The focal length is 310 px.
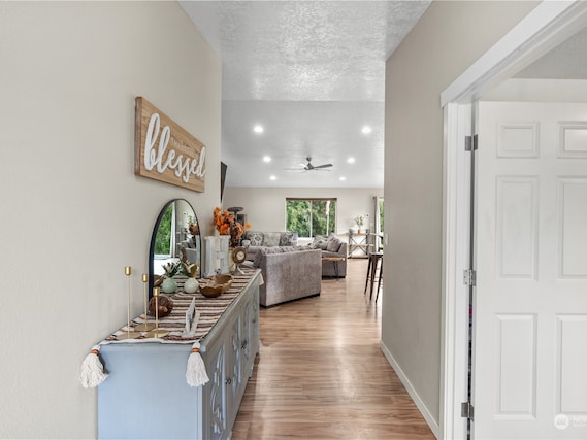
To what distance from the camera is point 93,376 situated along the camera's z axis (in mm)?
1200

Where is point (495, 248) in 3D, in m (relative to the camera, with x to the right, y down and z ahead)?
(1.15, 0.16, 1.75)

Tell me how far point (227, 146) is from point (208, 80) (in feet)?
15.8

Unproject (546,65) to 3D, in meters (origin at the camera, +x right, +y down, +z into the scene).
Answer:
(1.63, -1.00, 1.97)

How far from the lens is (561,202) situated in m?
1.73

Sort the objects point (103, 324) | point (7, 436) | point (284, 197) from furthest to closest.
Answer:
point (284, 197)
point (103, 324)
point (7, 436)

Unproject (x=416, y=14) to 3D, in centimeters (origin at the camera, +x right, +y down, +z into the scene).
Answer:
(88, -147, 222)

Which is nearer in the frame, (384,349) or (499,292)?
(499,292)

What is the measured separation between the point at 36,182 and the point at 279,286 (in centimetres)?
409

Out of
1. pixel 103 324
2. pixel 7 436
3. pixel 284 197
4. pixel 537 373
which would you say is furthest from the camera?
pixel 284 197

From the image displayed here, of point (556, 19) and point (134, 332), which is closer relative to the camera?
point (556, 19)

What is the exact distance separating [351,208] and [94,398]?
10.4 metres

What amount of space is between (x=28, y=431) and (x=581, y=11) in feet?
7.43

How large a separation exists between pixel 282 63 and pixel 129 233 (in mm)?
2290

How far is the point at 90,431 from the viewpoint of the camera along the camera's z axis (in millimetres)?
1286

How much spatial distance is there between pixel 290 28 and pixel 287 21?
0.10 meters

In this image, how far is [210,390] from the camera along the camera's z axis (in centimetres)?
143

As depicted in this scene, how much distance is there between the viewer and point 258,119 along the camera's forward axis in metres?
5.98

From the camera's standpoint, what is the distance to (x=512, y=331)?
1745 millimetres

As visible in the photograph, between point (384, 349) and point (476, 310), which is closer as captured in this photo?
point (476, 310)

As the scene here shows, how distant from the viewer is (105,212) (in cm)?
141

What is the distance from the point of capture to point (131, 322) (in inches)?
61.9

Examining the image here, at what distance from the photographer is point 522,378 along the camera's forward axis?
1.74 meters
